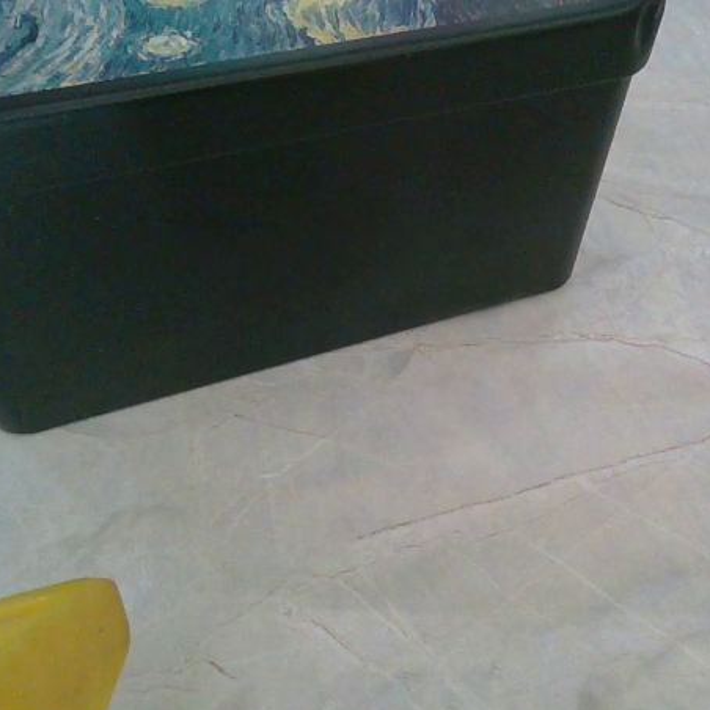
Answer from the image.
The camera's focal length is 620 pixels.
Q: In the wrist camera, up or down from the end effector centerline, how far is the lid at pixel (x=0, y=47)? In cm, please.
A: Up 7.8 centimetres
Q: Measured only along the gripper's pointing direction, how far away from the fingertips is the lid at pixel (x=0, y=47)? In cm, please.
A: Approx. 5.4 centimetres
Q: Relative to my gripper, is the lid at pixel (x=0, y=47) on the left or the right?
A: Left
